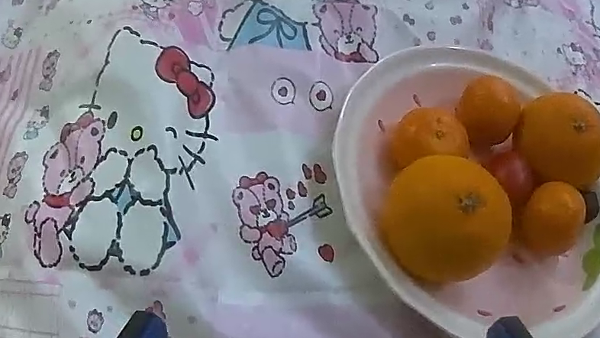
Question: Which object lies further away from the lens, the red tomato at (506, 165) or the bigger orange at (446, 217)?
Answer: the red tomato

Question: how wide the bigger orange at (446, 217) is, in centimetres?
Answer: 6.0 centimetres

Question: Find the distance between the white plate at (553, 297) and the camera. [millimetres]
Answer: 246 millimetres

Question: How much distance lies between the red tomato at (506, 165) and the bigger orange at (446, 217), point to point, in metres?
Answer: 0.085 metres

